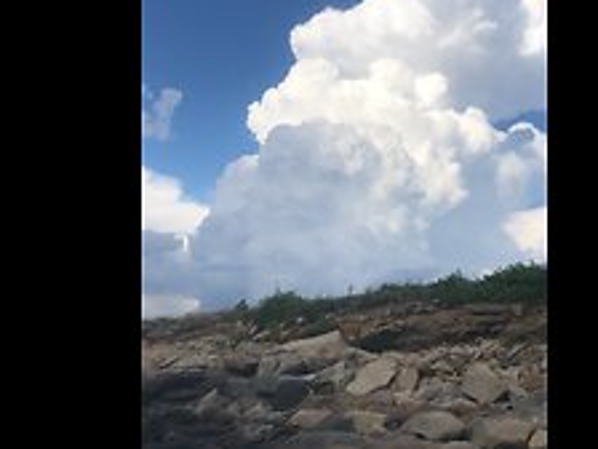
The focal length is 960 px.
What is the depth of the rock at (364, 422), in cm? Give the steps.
Edges: (347, 416), (386, 416)
Physical size: about 22.4 cm
Size in the image = 386 - 347 = 39 px
Depth = focal length * physical size / size in the image = 960 * 22.4 / 39 = 551.4 cm
